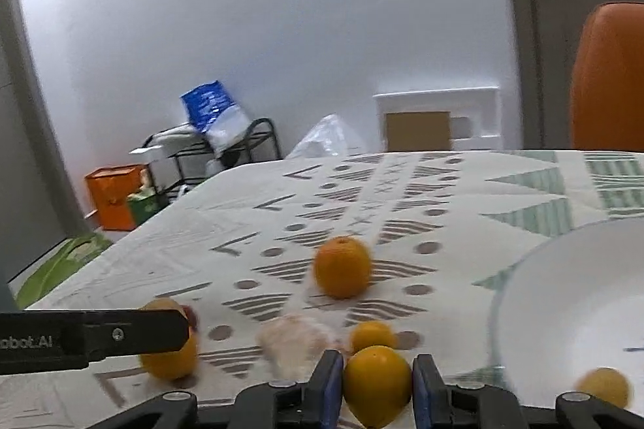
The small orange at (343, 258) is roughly 3.9 cm across.
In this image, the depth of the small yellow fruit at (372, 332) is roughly 26.0 cm.
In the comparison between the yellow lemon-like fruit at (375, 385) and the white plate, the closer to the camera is the yellow lemon-like fruit.
